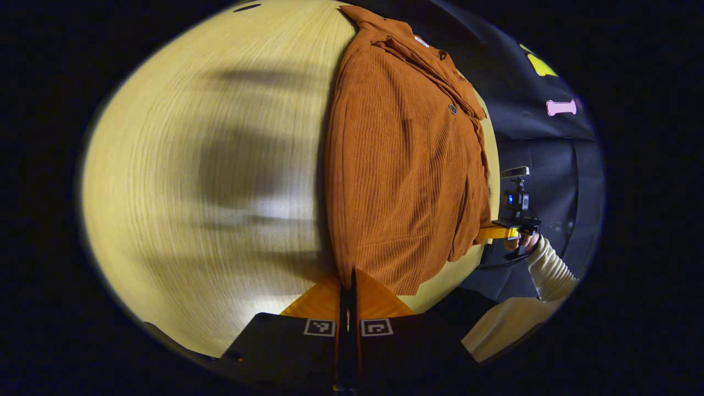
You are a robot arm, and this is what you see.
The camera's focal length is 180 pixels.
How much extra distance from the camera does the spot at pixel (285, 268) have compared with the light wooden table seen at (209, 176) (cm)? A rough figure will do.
3
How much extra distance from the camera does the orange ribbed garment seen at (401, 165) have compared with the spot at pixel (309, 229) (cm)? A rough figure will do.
3
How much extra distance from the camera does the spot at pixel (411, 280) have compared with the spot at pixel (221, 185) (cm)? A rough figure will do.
9
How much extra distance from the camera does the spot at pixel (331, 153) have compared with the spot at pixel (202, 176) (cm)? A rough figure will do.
4
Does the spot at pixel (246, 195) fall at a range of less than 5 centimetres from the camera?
No.
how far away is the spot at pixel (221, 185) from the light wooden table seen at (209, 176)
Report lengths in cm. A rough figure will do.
1
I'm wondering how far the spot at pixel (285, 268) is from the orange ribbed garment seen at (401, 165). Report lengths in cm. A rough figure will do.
13
